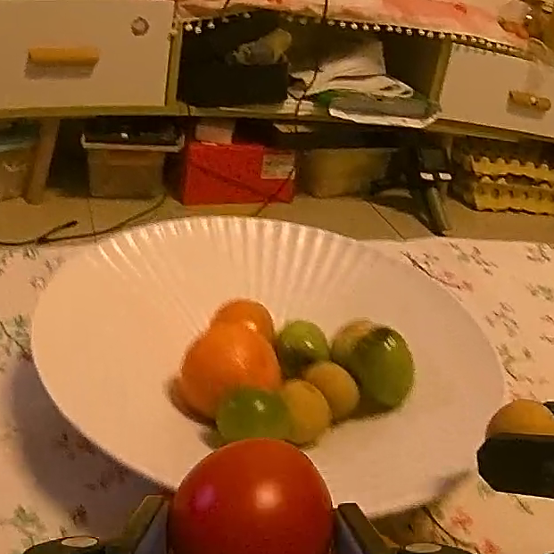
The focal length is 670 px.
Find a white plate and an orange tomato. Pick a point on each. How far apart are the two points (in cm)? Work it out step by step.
White plate: pixel (119, 318), depth ~ 30.6 cm
Orange tomato: pixel (227, 358), depth ~ 26.9 cm
Offset across the image ~ 5.5 cm
Depth offset = 30.6 - 26.9 = 3.7 cm
Straight-line distance = sqrt(offset across the image**2 + depth offset**2) = sqrt(5.5**2 + 3.7**2) = 6.6 cm
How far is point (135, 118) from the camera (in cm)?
114.8
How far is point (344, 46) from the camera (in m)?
1.18
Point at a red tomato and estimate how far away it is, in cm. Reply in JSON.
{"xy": [252, 515], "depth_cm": 13.0}
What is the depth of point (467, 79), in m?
1.21
